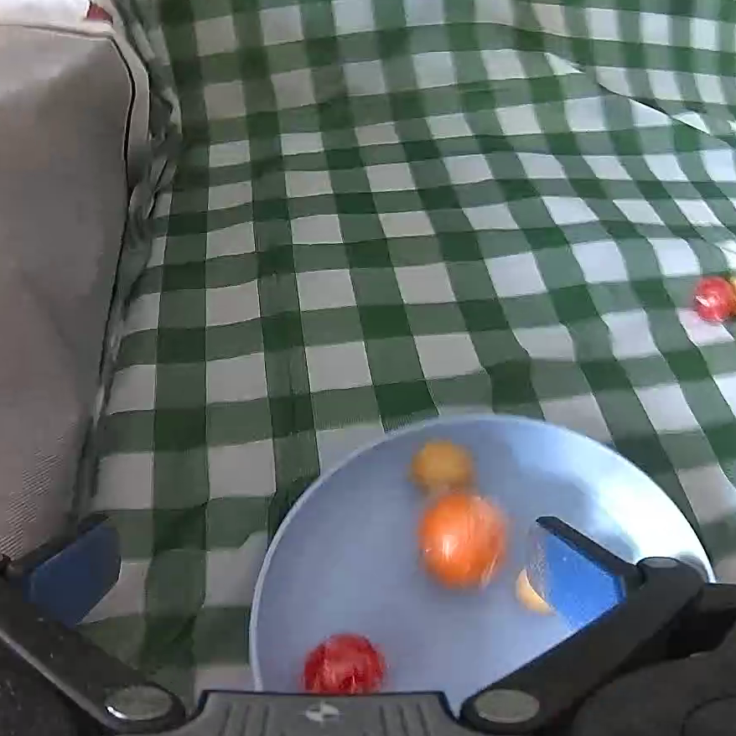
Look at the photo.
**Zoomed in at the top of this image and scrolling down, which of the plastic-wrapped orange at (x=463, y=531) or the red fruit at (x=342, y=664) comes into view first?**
The plastic-wrapped orange.

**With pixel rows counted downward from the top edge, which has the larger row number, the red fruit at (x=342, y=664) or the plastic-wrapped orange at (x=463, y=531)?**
The red fruit.

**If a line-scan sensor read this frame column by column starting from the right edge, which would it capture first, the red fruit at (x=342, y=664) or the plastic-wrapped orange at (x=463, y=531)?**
The plastic-wrapped orange.

